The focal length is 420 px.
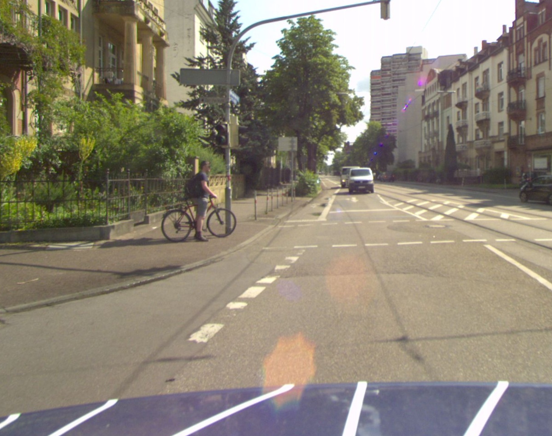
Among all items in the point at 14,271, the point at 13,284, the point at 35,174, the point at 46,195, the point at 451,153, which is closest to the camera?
the point at 13,284

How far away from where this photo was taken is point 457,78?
56.8 metres

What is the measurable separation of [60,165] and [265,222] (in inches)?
262

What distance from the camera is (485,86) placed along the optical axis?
45424 mm

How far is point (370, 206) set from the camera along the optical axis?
18966 millimetres

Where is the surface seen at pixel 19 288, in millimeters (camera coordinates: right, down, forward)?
(-3561, 969, 7170)

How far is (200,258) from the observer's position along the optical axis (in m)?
8.97

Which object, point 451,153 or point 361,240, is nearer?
point 361,240

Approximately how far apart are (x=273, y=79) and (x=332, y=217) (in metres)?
17.3

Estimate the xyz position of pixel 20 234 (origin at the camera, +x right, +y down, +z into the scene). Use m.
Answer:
(-4.93, 0.25, 9.82)

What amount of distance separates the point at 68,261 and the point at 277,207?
1199 centimetres

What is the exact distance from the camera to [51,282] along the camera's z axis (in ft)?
24.5

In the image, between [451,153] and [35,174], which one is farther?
[451,153]

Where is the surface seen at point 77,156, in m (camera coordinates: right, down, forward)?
(-6.56, -2.24, 16.14)

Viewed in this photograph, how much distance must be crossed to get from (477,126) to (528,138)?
14.5m

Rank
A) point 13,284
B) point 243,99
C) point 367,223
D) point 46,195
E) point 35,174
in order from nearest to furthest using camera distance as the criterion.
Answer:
1. point 13,284
2. point 46,195
3. point 367,223
4. point 35,174
5. point 243,99

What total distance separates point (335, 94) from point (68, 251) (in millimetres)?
25917

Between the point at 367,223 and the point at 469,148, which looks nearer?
the point at 367,223

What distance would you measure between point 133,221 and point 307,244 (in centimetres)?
457

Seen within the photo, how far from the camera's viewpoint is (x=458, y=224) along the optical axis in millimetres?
11466

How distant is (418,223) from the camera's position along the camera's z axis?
1215 cm

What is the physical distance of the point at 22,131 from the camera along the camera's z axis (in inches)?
665

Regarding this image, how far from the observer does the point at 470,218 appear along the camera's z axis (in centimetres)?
1258
